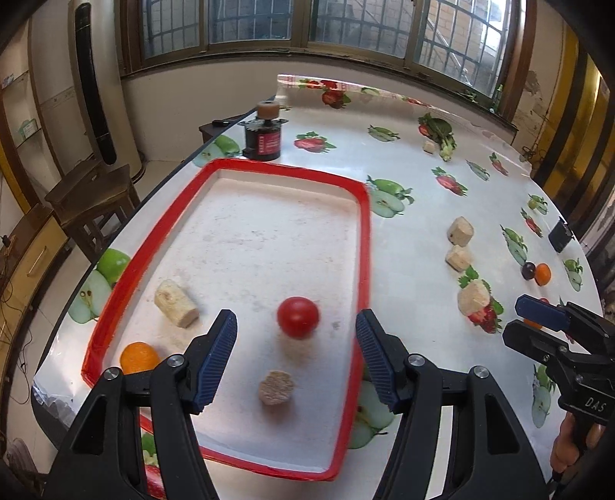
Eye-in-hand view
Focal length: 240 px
Question: Which one is deeper in the image, the red-rimmed white tray at (365, 238) or the red tomato at (298, 316)?
Answer: the red-rimmed white tray

Question: Which object has the greater depth, point (311, 95) or point (168, 171)?
Answer: point (168, 171)

Question: What's the depth to point (337, 413)? No need to be exact.
Answer: around 6 inches

Question: Tell me the distance from the viewpoint to point (224, 420). No need to be exact.
Answer: around 5 inches

Question: Work out how far point (140, 103) is from the camera's viewpoint. No need to be exact.
Answer: around 51 inches

Question: Compute the norm of the vector from the red tomato at (298, 316) to point (224, 420). No need to be exact.
Answer: around 4 inches

Question: Distance of point (251, 272) from camera < 4 inches?
Answer: no

